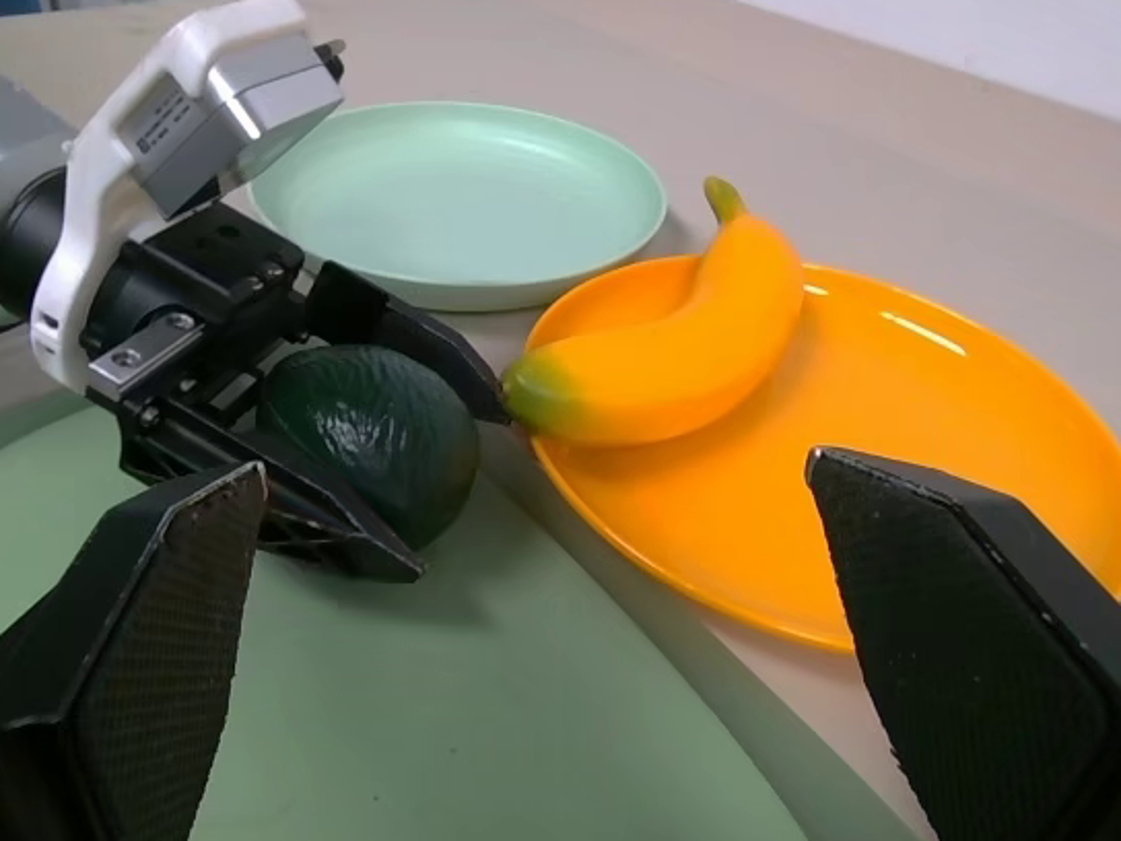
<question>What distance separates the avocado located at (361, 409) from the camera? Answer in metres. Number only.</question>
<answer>0.201</answer>
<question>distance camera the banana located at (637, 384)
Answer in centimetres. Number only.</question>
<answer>24.0</answer>
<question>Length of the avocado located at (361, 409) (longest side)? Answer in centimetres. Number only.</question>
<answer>5.9</answer>
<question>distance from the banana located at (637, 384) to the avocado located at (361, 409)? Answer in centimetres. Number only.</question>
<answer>8.6</answer>
